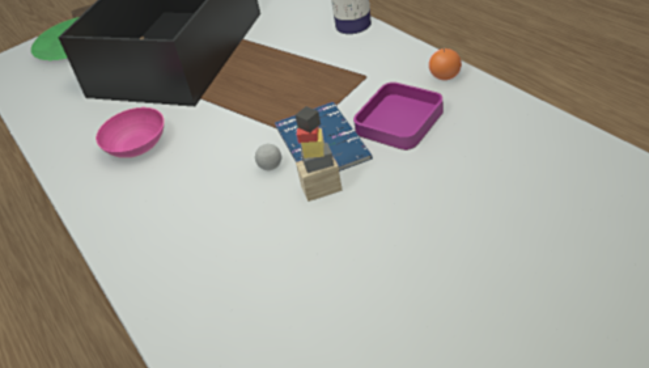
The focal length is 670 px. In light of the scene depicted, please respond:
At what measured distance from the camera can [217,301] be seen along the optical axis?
1060mm

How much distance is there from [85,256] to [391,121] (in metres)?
0.62

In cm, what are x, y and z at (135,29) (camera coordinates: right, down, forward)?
(-49.1, -40.1, 169.2)

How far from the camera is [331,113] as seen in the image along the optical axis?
4.421 ft

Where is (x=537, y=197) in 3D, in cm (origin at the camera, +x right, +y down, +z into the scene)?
(34.6, 2.0, 112.7)

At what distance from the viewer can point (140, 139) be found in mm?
1392

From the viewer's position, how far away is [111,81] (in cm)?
148.1

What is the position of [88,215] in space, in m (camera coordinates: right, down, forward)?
(-0.446, 0.060, 1.248)

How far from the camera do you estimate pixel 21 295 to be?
2.29m

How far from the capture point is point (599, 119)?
8.281 ft

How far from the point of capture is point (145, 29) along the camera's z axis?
5.696 feet

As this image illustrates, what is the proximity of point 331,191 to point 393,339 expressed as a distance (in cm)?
31.3

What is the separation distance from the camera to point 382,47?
151.8 cm

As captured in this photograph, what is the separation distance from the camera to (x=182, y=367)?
983mm

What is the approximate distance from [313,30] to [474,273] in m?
0.81
